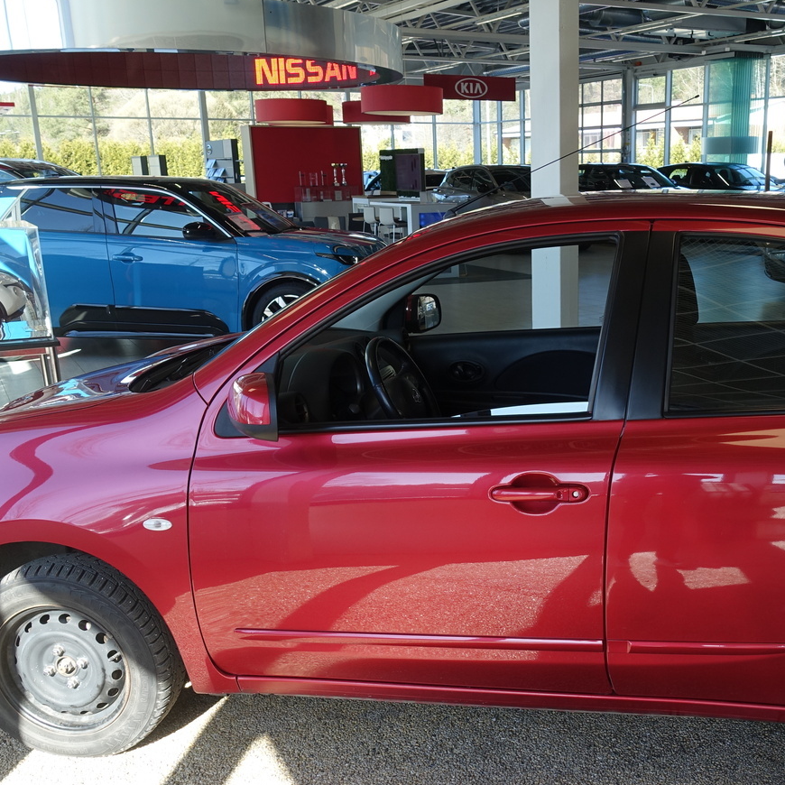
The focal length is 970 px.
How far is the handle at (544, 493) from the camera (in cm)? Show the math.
Edge pixels: (490, 494), (588, 494)
True size ≈ 23.3 cm
Size in the image = 588 - 490 = 98 px
Depth = focal length × true size / size in the image = 970 × 23.3 / 98 = 230.6 cm
